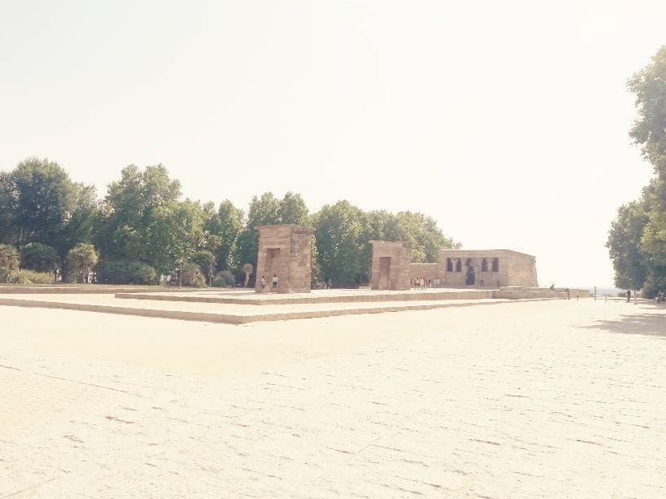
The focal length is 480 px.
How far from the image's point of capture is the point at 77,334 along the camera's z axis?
9499 mm

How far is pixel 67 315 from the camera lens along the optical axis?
1318cm

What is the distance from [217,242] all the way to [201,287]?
23.4ft

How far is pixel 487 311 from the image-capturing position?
20.8 m

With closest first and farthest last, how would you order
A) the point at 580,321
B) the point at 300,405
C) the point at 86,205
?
1. the point at 300,405
2. the point at 580,321
3. the point at 86,205

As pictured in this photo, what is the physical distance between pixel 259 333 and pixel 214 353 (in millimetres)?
2443

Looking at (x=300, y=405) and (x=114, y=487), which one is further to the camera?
(x=300, y=405)

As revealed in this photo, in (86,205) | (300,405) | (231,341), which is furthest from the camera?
(86,205)

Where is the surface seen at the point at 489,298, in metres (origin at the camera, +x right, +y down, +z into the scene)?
(11.47, 3.59, 35.74)

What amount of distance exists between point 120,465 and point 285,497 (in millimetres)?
1245

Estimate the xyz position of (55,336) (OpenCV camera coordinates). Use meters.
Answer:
(-5.25, 1.65, 9.11)

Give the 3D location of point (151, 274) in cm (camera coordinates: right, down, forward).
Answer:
(-1455, 201, 3866)

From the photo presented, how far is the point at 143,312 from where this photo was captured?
13.6 m

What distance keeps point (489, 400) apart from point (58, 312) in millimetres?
13277

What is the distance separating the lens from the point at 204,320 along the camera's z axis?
486 inches

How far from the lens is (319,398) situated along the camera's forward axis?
5.06 m

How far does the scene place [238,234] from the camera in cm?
5246

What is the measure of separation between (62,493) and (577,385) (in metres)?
5.56

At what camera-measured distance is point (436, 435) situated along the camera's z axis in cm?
394

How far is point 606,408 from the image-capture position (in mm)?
4880

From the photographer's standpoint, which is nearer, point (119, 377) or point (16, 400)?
point (16, 400)

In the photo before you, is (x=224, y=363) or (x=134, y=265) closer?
(x=224, y=363)

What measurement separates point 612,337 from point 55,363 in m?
11.5
